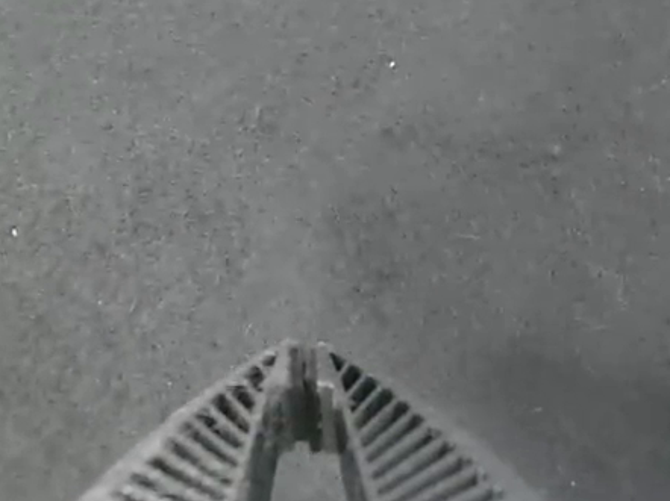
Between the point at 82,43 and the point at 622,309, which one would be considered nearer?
the point at 622,309

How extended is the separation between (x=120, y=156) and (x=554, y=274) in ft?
0.374

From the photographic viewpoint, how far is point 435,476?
9.4 centimetres

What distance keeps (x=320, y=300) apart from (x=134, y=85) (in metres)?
0.078

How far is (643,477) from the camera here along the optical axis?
147 mm

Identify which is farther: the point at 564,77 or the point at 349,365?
the point at 564,77

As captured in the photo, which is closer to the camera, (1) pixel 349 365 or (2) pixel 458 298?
(1) pixel 349 365

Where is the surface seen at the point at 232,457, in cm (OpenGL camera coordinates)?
(-1.5, -3.0, -9.8)

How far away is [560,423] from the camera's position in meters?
0.152

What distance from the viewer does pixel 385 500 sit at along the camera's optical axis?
0.091 metres

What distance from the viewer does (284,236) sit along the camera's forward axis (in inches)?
6.75

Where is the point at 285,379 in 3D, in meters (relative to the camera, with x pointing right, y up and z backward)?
(-0.008, -0.022, -0.118)

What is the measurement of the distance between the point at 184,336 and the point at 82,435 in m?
0.034

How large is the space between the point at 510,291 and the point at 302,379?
59mm

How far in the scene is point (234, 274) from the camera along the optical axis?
6.75 inches

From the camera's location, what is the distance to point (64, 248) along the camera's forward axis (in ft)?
0.594

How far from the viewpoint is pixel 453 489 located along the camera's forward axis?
9.1cm

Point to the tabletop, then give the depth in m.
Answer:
[493,102], 0.170 m
